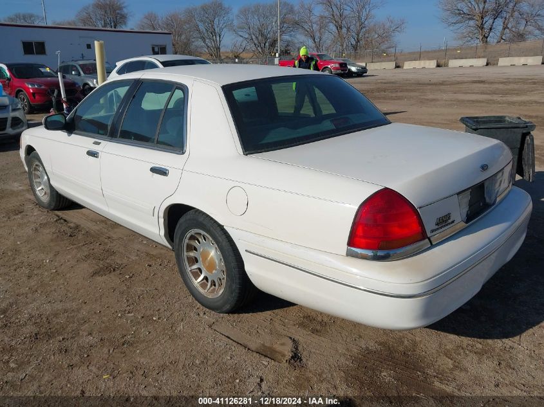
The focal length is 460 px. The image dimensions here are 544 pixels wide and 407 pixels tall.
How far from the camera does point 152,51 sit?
120ft

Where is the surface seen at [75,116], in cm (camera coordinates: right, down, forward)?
(-194, -87, 456)

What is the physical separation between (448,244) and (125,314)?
2.25m

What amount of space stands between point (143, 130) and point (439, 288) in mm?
2514

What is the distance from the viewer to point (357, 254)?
2355 millimetres

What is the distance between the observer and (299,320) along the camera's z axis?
3186 millimetres

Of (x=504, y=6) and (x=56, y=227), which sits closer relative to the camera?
(x=56, y=227)

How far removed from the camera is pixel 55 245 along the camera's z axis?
4.53 metres

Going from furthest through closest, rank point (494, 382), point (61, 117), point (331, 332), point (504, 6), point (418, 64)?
point (504, 6) > point (418, 64) > point (61, 117) > point (331, 332) > point (494, 382)

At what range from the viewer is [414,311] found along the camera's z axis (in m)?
2.29

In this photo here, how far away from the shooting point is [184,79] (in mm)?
3420

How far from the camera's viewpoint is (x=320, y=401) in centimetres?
246

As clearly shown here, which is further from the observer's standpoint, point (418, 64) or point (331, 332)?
point (418, 64)

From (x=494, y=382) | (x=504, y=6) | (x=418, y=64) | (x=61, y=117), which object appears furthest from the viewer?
(x=504, y=6)

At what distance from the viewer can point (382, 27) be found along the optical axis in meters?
70.4

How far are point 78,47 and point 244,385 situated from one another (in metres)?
34.1

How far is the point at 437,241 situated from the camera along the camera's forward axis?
2467 mm

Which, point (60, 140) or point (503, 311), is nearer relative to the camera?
point (503, 311)

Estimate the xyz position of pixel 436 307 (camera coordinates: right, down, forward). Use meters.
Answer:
(0.85, 0.53, 2.36)

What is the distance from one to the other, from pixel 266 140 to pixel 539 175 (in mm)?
4803

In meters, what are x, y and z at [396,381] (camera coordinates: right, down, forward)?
(0.70, 0.99, 2.57)

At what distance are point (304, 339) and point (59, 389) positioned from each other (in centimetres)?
146

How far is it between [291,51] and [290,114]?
72486mm
